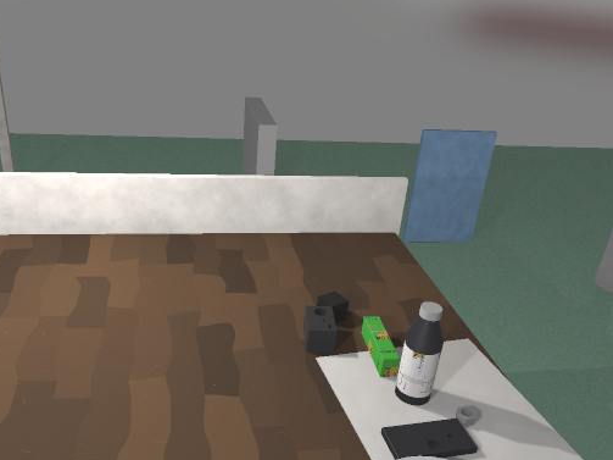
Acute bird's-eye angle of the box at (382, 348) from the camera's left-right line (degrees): 81°
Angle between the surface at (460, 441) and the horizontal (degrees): 0°
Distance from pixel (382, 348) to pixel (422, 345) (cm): 11.7 centimeters
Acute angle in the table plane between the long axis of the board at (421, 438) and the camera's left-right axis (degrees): 16°
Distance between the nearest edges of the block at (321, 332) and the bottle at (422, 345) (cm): 12.1 centimeters
